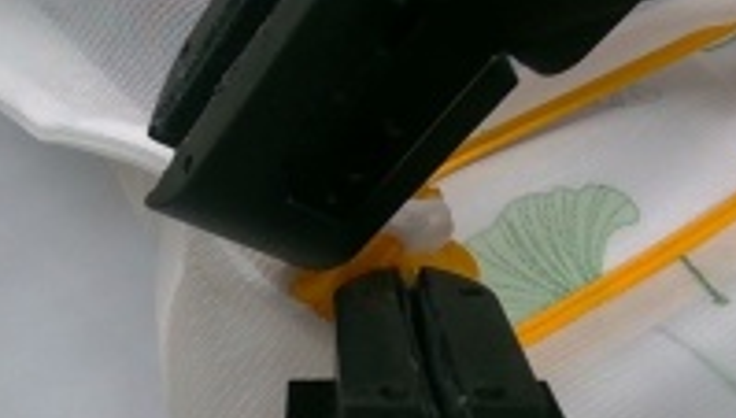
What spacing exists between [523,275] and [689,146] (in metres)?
0.06

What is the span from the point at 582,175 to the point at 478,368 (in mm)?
130

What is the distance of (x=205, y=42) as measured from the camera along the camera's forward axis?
8.9cm

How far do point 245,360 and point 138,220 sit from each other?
0.304 feet

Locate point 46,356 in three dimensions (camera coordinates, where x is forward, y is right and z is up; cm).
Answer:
(16.7, -6.9, -3.2)

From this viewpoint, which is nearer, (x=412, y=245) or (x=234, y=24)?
(x=234, y=24)

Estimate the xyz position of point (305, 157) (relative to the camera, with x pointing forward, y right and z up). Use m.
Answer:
(0.087, -0.007, 0.005)

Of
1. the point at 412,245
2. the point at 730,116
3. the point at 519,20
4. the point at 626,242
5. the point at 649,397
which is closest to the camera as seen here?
the point at 519,20

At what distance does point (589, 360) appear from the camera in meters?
0.16

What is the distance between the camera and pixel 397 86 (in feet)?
0.27

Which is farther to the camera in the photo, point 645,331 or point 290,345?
point 645,331

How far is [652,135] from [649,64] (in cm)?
2.7

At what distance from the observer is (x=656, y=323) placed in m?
0.16

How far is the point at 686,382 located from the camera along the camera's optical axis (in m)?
0.15

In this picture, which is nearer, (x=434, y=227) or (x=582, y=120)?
(x=434, y=227)

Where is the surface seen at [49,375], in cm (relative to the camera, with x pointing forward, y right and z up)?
(16.4, -6.7, -3.5)

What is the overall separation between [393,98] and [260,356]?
0.04m

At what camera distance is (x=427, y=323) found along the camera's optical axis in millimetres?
86

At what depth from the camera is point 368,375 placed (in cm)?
7.0

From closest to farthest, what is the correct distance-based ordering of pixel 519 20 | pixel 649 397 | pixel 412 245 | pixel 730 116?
pixel 519 20, pixel 412 245, pixel 649 397, pixel 730 116

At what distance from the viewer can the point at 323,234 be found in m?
0.09

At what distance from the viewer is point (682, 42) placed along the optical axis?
223mm

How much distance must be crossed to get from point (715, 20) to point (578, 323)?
0.364 ft
